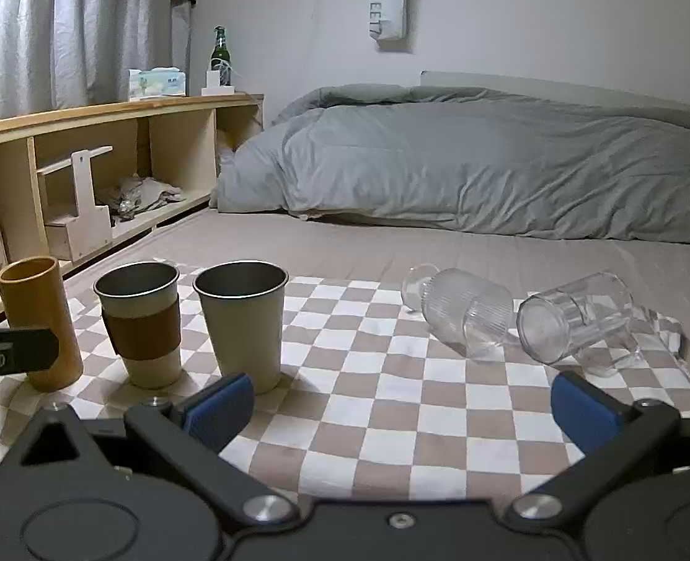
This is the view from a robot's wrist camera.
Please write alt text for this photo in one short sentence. A robot gripper faces several cups on a checkered cloth, with grey bedding behind them.
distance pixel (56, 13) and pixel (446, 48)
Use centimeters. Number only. 121.4
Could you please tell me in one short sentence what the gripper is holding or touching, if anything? The gripper isn't holding anything.
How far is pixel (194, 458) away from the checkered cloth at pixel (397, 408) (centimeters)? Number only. 33.3
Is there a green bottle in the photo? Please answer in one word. Yes
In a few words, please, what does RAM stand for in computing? Random access memory
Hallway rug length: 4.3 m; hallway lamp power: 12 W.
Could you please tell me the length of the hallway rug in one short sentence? The hallway rug is 4.3 m long.
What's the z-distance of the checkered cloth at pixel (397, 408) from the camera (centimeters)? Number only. 38.6
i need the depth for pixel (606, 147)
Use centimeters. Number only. 112.4
